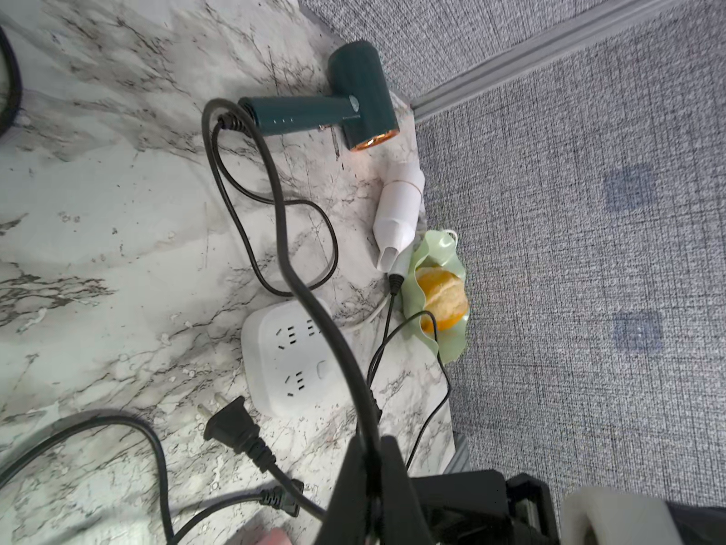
Input: Need depth of the surface at x=568, y=131 from the camera. I need it in metres. Tell me briefly.
Output: The surface at x=568, y=131 sits about 0.564 m away.
Input: Estimate the distance from the camera to the dark green dryer @ x=359, y=95. I need it in metres. Tell me briefly.
Output: Approximately 0.389 m.
Input: Which one is more distant from the lens: the surface at x=388, y=194 or the surface at x=641, y=425? Tell me briefly.
Output: Looks like the surface at x=641, y=425.
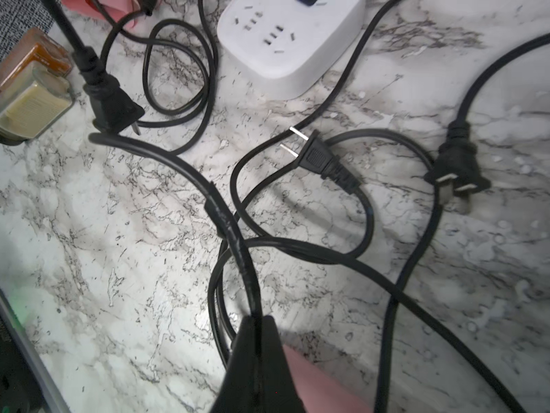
Input: Need depth of the surface at x=300, y=356 from the camera. I need it in metres. Tell me briefly.
Output: The surface at x=300, y=356 sits about 0.153 m away.
Input: Estimate the distance from the camera to the surface at x=169, y=359. I need it in metres. Tell me briefly.
Output: Approximately 0.182 m.
Input: Which one is more distant from the lens: the surface at x=450, y=313 or the surface at x=347, y=46? Tell me briefly.
Output: Looks like the surface at x=347, y=46.
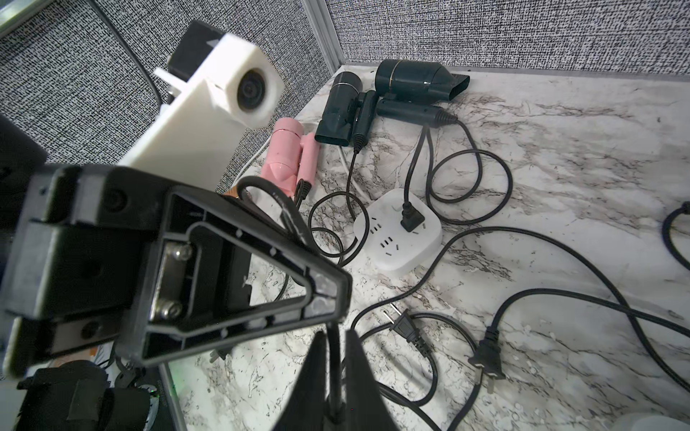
Input: Need depth of the surface at x=202, y=123 from the camera. I need it in metres. Tell me briefly.
Output: The surface at x=202, y=123 sits about 0.115 m away.
Input: Estimate the distance from the camera to the surface at x=174, y=338. I need it in metres. Tell me briefly.
Output: Approximately 0.092 m.
Input: Which one is more distant from the lens: the surface at x=150, y=212 or the surface at x=292, y=171? Tell me briefly.
Output: Looks like the surface at x=292, y=171.
